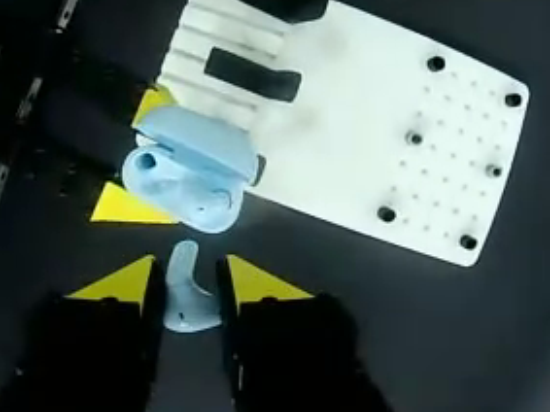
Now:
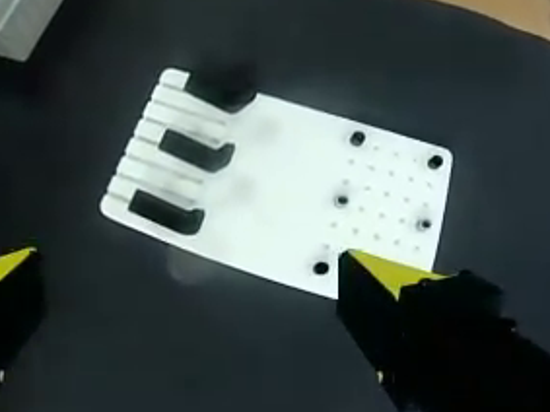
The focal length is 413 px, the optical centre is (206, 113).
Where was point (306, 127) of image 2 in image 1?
[378, 43]
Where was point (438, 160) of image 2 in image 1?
[516, 98]
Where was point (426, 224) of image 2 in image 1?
[496, 170]
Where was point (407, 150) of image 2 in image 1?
[484, 80]
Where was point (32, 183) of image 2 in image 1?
[51, 112]
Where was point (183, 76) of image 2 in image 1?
out of view
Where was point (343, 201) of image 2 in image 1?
[416, 138]
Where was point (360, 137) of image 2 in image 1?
[438, 62]
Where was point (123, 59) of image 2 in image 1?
out of view
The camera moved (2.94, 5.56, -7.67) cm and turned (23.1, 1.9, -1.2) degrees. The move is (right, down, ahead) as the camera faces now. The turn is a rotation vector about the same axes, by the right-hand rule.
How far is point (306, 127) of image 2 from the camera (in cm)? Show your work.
Match in image 1: (378, 43)
Lens distortion: too large to triangulate
Estimated depth ~ 36.9 cm
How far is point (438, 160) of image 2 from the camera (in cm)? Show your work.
Match in image 1: (516, 98)
Lens distortion: too large to triangulate
Estimated depth ~ 32.9 cm
